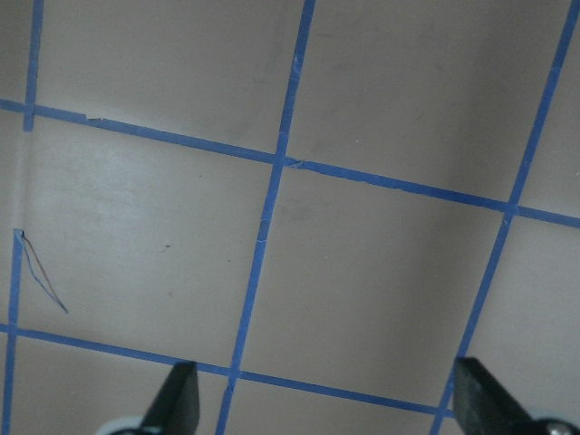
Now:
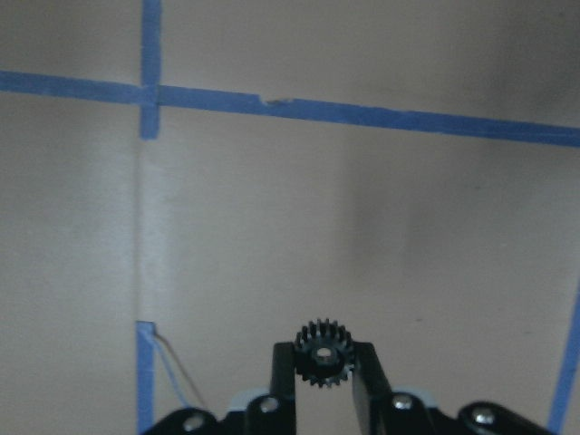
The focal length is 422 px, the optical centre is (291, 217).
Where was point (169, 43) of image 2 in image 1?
[40, 84]
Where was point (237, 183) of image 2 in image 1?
[72, 159]
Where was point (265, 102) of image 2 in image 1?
[88, 119]
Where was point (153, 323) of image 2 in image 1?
[22, 230]
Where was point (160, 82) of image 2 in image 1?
[35, 103]
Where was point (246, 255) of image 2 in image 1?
[75, 199]
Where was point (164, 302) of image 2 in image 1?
[30, 220]
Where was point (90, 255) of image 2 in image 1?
out of view
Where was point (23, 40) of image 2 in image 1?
out of view
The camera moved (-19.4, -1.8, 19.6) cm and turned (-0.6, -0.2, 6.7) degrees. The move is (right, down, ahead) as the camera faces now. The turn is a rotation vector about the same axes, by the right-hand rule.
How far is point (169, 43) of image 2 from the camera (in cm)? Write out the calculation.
Same point in image 1: (40, 84)
Lens distortion: small
With the camera's turn undone = (40, 84) rotated by (0.6, 0.2, -6.7) degrees = (27, 110)
Parallax in x = 27 − 169 = -142 px
Pixels from centre = 27 − 291 = -264 px
Depth = (focal length × move right − pixels from centre × move ahead) / parallax = (422 × (-19.4) − (-264) × 19.6) / (-142) = (-8186.8 − (-5174.4)) / (-142) = -3012.4 / (-142) = 21.2 cm
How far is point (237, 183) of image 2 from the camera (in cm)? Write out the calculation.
Same point in image 1: (72, 159)
Lens distortion: small
With the camera's turn undone = (72, 159) rotated by (0.6, 0.2, -6.7) degrees = (68, 180)
Parallax in x = 68 − 237 = -169 px
Pixels from centre = 68 − 291 = -223 px
Depth = (focal length × move right − pixels from centre × move ahead) / parallax = (422 × (-19.4) − (-223) × 19.6) / (-169) = (-8186.8 − (-4370.8)) / (-169) = -3816 / (-169) = 22.6 cm
